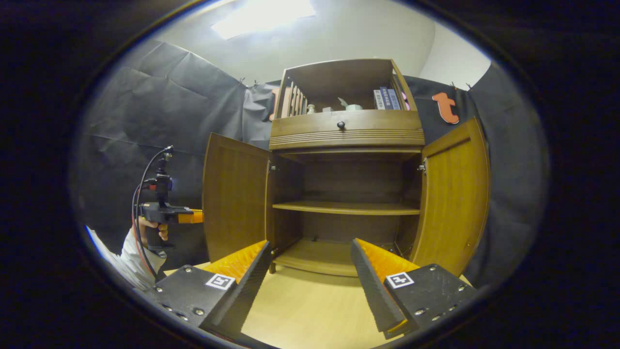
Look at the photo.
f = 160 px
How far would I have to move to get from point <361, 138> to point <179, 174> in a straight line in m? The direct distance between point <361, 138> and point <179, 174> works out to 0.79 metres.
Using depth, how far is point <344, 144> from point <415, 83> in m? The Euclidean distance from point <344, 144> to point <415, 83> measures 0.94 metres.
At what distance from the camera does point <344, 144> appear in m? The estimated depth of point <344, 144> from the camera is 0.45 metres.
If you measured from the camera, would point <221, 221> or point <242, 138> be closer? Comparing point <221, 221> with point <242, 138>, the nearer to the camera is point <221, 221>.
